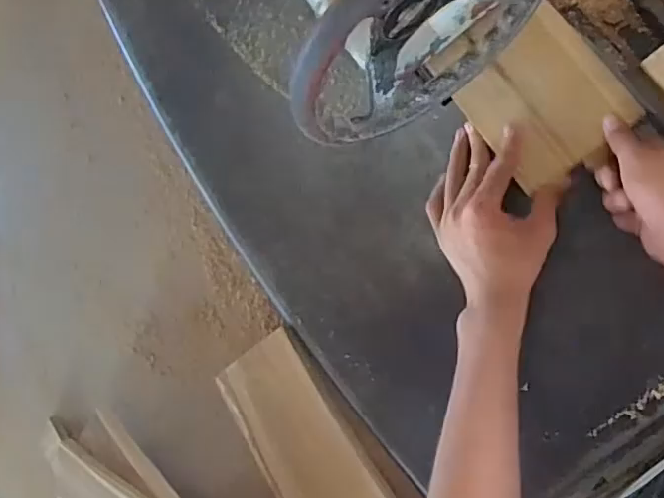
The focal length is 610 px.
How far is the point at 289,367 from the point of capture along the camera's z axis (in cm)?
63.0

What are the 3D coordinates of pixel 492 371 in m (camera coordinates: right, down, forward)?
(0.126, 0.098, 0.469)

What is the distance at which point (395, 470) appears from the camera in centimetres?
60.7

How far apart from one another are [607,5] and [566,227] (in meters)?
0.21

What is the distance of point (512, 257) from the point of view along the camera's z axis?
48.6cm

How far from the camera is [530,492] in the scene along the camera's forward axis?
538 millimetres

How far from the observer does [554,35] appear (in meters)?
0.49

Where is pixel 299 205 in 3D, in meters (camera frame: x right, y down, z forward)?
(-0.035, -0.044, 0.638)

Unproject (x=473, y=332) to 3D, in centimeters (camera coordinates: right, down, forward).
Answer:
(11.5, 6.9, 48.8)

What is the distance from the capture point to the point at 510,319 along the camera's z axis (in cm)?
48.4

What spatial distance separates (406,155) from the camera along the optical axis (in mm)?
581

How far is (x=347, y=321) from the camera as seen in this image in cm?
61.7

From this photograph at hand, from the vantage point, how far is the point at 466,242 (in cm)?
49.6
